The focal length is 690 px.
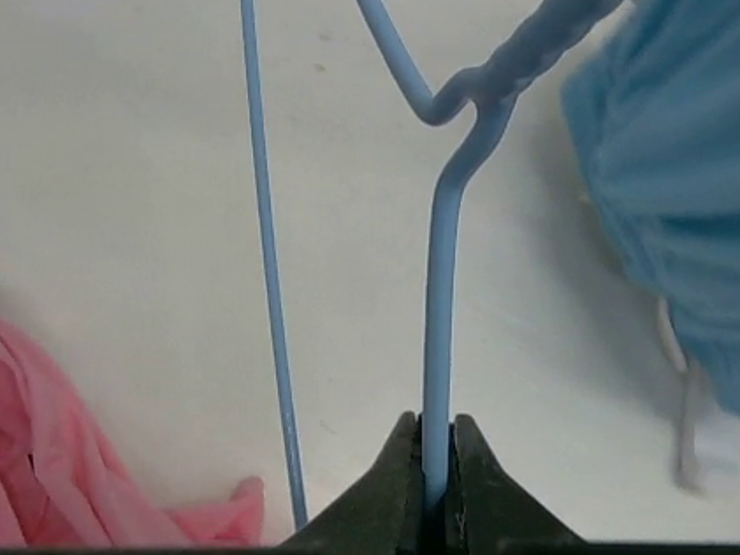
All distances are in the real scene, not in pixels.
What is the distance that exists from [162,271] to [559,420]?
0.858 feet

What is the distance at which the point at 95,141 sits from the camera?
458 mm

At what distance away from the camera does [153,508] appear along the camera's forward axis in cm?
36.4

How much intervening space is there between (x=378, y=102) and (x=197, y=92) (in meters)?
0.121

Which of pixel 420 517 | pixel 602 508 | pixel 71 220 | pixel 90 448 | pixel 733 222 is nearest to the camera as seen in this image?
pixel 420 517

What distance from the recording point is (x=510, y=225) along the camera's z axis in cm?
46.9

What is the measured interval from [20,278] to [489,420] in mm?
290

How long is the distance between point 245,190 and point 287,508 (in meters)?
0.201

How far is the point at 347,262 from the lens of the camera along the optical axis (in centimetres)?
44.6

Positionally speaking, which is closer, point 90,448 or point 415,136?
point 90,448

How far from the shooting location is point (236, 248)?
0.442 m

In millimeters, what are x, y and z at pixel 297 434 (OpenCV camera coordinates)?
(-43, 92, 403)

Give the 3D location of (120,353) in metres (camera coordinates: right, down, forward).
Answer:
(-0.144, 0.045, 0.411)

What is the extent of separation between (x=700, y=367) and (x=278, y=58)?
0.351 m

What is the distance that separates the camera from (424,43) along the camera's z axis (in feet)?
1.691

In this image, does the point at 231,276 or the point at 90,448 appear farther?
the point at 231,276

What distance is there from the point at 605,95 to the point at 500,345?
0.541ft

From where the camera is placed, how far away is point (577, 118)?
0.427m

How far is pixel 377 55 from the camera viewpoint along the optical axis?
51.1cm

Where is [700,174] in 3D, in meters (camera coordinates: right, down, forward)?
(0.155, -0.049, 0.314)

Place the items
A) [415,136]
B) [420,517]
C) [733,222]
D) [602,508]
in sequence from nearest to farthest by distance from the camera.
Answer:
1. [420,517]
2. [733,222]
3. [602,508]
4. [415,136]

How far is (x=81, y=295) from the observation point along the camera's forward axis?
42.1 cm

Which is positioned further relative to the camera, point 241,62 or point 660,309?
point 241,62
